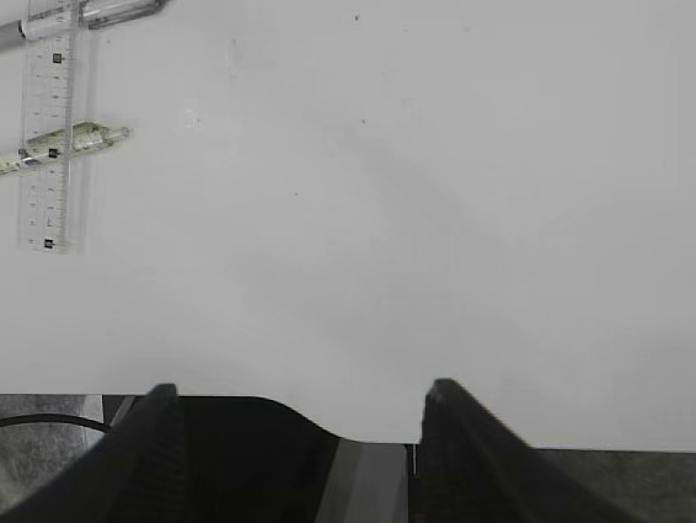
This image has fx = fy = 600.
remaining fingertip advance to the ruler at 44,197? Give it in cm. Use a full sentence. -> Depth-wise, along the approach, the ruler at 44,197 lies in front of the fingers by 23.0 cm.
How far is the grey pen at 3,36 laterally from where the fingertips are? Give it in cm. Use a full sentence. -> Lining my fingers up with the grey pen at 3,36 takes a sideways move of 15.7 cm left.
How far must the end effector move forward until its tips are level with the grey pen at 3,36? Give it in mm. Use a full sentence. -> The approach-axis offset between the TCP and the grey pen at 3,36 is 262 mm.
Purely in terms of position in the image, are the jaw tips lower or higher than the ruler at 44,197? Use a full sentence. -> The jaw tips are lower in the image.
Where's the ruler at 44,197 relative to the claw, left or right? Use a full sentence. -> Relative to the end effector, the ruler at 44,197 falls on the left.
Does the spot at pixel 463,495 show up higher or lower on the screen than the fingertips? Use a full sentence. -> The spot at pixel 463,495 is lower in the image.
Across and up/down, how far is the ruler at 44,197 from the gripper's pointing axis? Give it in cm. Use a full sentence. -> The in-plane displacement from the gripper axis to the ruler at 44,197 amounts to 13.7 cm left and 2.9 cm down.
